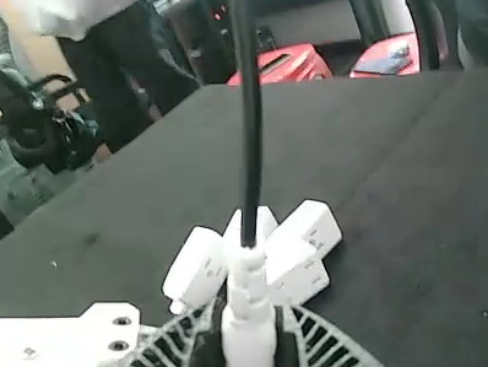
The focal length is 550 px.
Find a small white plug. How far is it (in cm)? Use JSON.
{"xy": [313, 225], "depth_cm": 34.2}
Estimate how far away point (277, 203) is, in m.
0.42
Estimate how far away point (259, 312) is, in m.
0.12
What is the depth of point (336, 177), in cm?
41.5
